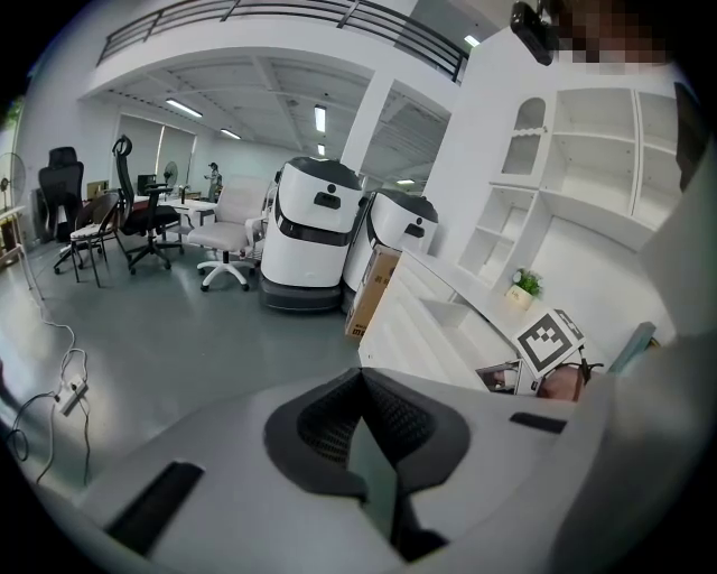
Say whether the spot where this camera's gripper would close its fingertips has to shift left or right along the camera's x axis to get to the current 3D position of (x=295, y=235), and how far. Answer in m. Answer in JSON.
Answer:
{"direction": "left", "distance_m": 0.398}

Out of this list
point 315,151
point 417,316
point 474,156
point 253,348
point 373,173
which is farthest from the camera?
point 373,173

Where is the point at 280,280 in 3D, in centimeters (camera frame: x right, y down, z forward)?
(-53.4, -3.4, 108.4)

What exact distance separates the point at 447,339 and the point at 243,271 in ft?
5.705

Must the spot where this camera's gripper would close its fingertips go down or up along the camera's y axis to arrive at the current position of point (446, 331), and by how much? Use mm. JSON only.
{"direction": "down", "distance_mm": 84}

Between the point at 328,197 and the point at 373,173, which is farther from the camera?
the point at 373,173

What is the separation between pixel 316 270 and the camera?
1137 millimetres

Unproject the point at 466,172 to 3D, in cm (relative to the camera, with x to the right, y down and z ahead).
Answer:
(89.3, -95.1, 111.9)

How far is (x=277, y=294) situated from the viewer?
106.8 cm

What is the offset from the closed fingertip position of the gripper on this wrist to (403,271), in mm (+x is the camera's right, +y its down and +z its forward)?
(196, -118, 656)

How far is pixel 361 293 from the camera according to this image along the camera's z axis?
1065 mm

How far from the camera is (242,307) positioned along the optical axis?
1.061 m

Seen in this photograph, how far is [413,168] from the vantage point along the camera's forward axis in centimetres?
396.2

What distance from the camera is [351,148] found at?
1395 millimetres

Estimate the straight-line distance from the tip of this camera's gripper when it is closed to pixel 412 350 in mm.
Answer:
219

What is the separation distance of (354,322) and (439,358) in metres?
0.941

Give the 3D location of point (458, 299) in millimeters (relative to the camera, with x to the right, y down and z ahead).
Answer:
(311, 44, 486)

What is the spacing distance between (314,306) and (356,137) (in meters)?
1.644

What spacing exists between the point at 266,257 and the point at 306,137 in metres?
5.020

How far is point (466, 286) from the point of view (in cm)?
53.9

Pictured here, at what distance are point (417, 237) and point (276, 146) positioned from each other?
6.041 m

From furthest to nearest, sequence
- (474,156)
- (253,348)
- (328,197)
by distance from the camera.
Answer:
1. (474,156)
2. (328,197)
3. (253,348)

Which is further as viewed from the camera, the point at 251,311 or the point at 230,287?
the point at 230,287

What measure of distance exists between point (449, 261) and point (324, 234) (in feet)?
3.155

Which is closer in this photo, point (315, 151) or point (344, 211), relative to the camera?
point (344, 211)

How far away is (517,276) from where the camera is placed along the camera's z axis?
0.626 metres

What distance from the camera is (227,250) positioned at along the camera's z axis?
3.291 feet
